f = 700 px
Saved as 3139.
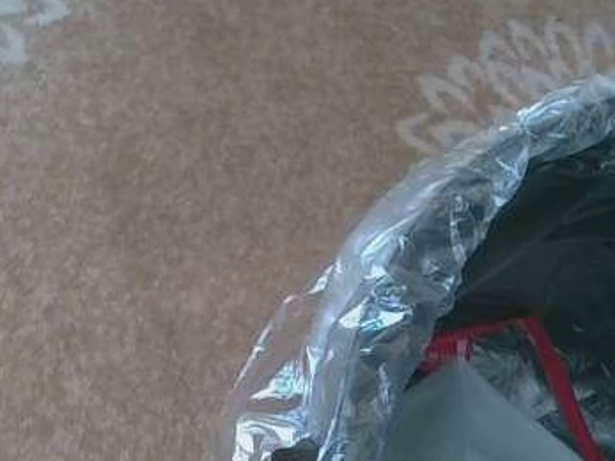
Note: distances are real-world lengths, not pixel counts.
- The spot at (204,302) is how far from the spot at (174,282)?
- 1.1 inches
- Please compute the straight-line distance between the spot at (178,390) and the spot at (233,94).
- 10.3 inches
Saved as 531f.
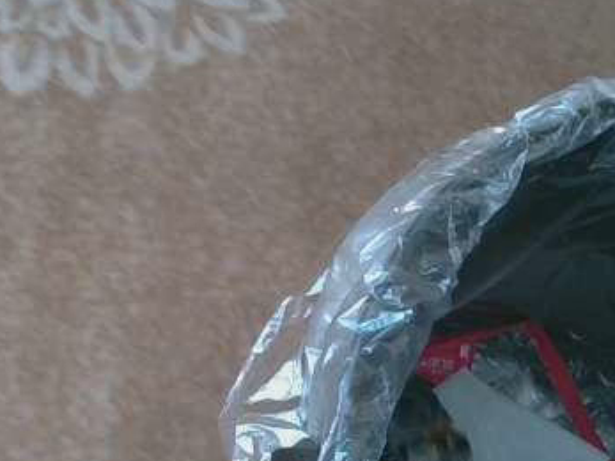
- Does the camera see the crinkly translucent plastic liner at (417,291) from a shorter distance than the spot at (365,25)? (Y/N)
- Y
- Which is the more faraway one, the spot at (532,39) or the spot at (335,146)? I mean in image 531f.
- the spot at (532,39)
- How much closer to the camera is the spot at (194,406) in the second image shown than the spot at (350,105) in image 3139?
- 6.4 inches
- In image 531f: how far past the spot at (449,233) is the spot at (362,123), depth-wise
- 17.6 inches
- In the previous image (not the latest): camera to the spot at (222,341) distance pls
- 19.9 inches
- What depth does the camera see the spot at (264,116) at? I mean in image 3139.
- 23.8 inches
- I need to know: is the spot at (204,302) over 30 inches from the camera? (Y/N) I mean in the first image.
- N
